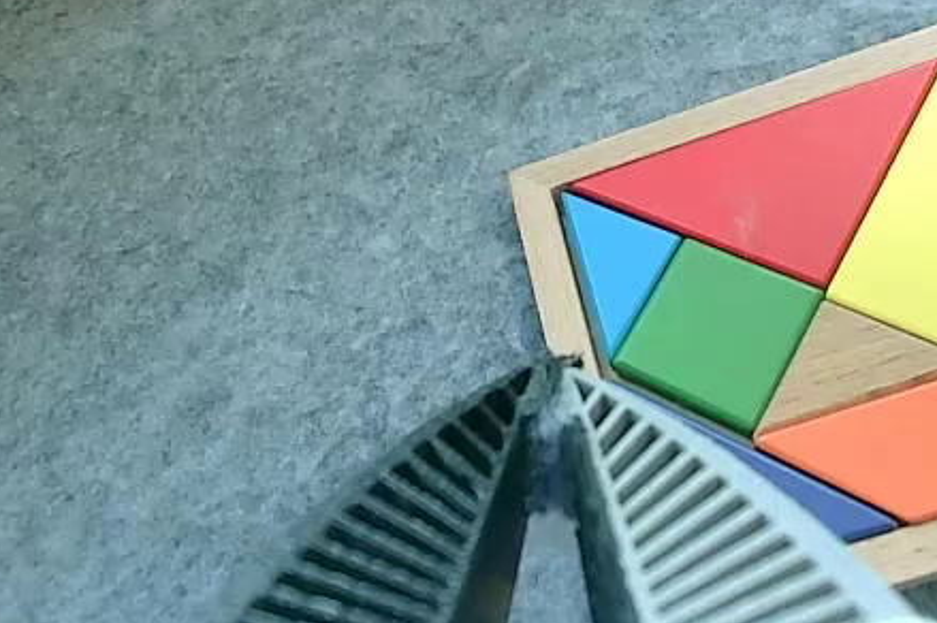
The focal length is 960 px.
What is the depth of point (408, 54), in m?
0.29
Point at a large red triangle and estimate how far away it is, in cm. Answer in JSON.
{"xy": [775, 176], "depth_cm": 22.7}
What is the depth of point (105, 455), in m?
0.24
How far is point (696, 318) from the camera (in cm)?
21.4
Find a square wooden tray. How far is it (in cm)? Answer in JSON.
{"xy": [741, 107], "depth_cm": 24.0}
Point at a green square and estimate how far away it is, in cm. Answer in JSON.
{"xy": [722, 333], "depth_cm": 21.0}
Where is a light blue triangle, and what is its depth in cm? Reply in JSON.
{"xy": [620, 269], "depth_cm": 22.5}
